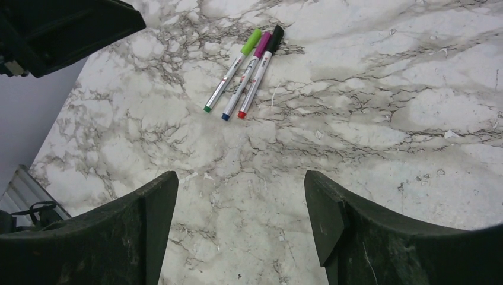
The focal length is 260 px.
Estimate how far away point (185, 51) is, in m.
0.449
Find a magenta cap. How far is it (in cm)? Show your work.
Pixel: (261, 47)
Opposite edges: (257, 56), (268, 32)
Span in pixels = sqrt((268 - 257)**2 + (56 - 32)**2) = 26 px
Actual span ~ 3.8 cm
Depth = focal length * actual span / span in pixels = 260 * 3.8 / 26 = 38.0 cm
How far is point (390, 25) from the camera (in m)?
0.295
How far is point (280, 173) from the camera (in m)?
0.303
